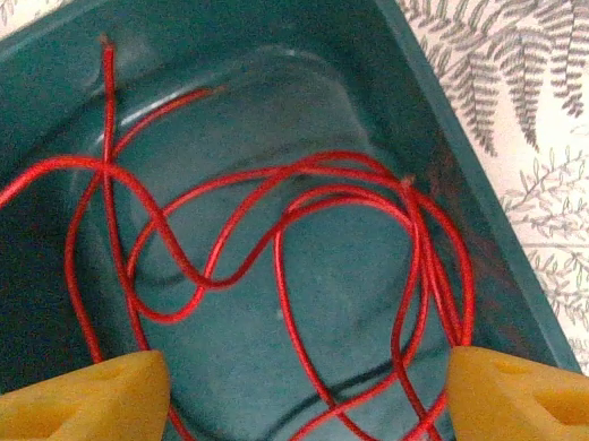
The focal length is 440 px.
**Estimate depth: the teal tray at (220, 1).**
15.5 centimetres

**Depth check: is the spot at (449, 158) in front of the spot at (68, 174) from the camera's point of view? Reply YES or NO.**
YES

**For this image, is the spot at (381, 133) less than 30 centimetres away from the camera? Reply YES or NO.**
YES

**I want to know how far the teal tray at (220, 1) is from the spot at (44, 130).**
8.6 centimetres

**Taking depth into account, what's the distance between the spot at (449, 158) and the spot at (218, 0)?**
9.8 centimetres

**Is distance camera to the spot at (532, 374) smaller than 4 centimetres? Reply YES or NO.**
NO

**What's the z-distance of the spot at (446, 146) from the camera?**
12.7 centimetres

